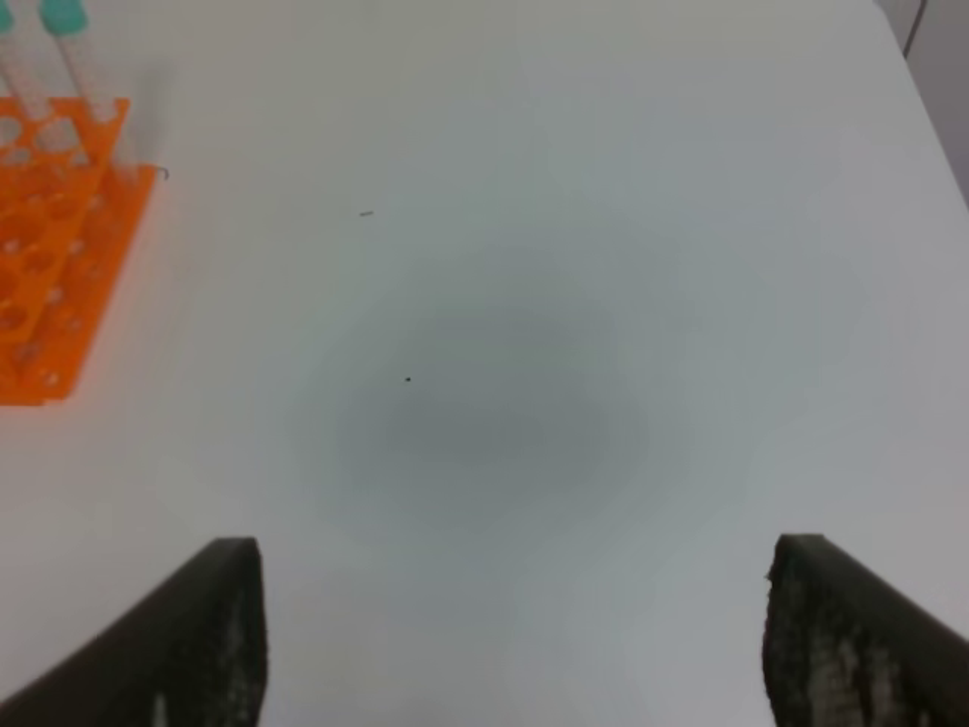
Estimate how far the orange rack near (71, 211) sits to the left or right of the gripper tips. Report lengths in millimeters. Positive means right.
-201

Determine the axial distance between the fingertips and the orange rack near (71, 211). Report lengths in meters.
0.369

